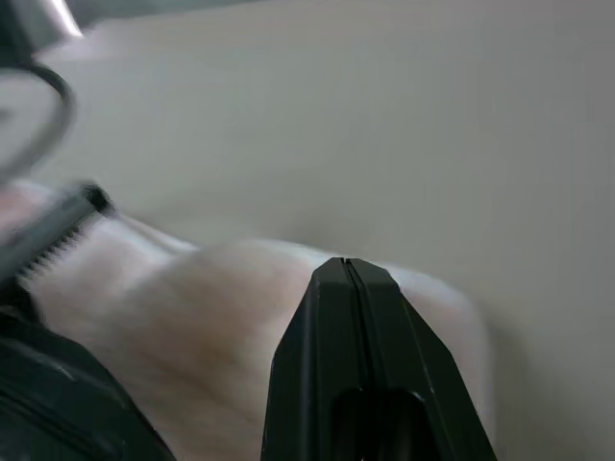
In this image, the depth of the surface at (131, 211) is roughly 234 millimetres.
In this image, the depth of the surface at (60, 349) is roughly 86 millimetres.
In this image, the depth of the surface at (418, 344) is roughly 65 millimetres.
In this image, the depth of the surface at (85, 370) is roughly 81 millimetres.
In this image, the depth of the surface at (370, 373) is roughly 61 millimetres.
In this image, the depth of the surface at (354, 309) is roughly 70 millimetres.
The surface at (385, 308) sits 70 millimetres from the camera.
